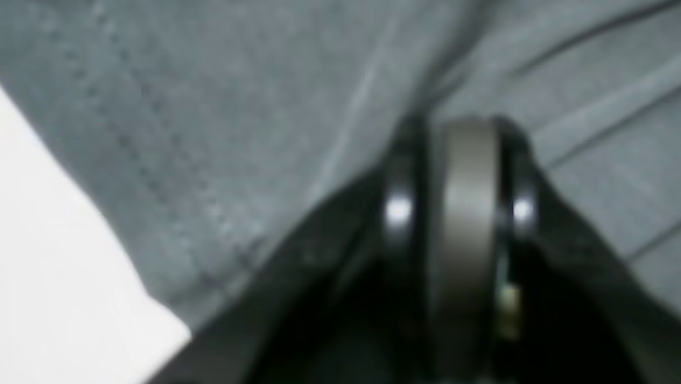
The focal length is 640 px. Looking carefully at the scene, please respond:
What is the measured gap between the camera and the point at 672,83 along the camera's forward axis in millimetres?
131

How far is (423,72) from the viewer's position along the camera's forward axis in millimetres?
126

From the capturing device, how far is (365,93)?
12.7cm

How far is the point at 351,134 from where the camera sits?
129 millimetres

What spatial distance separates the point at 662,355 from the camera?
0.207 feet

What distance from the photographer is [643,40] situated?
0.129 meters

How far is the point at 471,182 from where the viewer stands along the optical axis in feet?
0.301

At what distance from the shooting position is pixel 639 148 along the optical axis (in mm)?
133
